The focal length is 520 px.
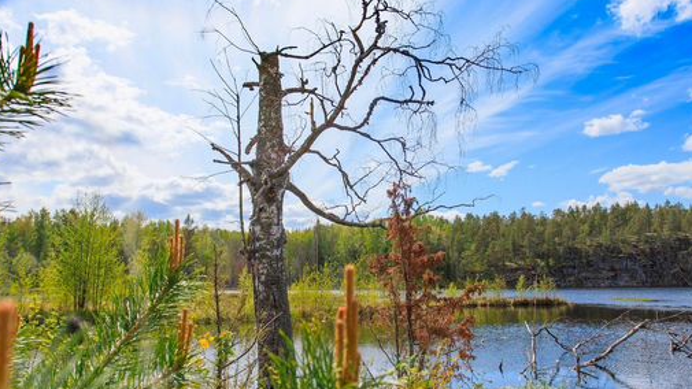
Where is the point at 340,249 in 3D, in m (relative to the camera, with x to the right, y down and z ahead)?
(-0.74, 7.26, 69.01)

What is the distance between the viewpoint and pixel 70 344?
113cm

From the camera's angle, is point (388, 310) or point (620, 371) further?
point (620, 371)

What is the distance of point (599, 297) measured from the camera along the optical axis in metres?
42.8

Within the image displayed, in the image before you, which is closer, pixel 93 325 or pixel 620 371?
pixel 93 325

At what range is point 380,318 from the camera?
9498 millimetres

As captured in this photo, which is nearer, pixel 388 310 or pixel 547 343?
pixel 388 310

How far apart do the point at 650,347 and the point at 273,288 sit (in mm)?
13520

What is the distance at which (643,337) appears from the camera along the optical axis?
672 inches

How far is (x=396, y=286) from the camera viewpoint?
28.9ft

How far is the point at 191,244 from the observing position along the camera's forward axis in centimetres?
233

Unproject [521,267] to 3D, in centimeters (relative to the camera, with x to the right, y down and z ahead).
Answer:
(2452, 1023, 7351)

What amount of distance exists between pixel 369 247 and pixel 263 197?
51.6 m

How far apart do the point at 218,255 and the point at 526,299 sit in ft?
103

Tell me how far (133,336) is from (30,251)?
61.2 metres

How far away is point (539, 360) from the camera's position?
13.5 metres

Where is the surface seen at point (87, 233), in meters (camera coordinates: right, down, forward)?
(-11.23, 1.68, 22.78)

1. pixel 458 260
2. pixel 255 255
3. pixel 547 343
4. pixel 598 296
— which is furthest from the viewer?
pixel 458 260

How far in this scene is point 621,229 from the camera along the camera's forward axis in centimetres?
7945

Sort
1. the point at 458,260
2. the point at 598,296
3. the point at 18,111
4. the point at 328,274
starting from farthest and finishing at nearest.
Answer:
the point at 458,260
the point at 598,296
the point at 328,274
the point at 18,111

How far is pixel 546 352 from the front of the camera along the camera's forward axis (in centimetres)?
1469

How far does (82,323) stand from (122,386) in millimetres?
188

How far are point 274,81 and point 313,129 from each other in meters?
0.87
